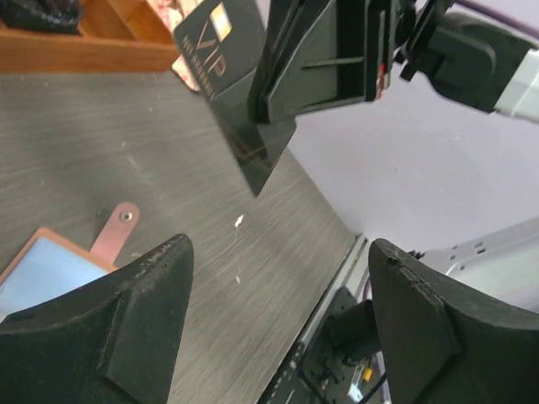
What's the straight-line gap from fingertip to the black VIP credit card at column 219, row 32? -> 8.3 cm
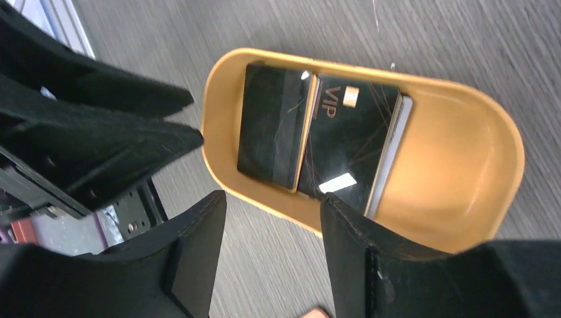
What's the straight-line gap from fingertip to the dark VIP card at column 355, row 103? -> 8.2 cm
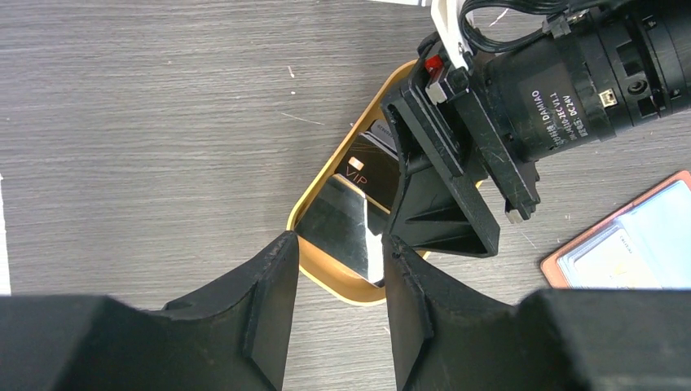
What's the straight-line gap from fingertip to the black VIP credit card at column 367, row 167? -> 14.5 cm
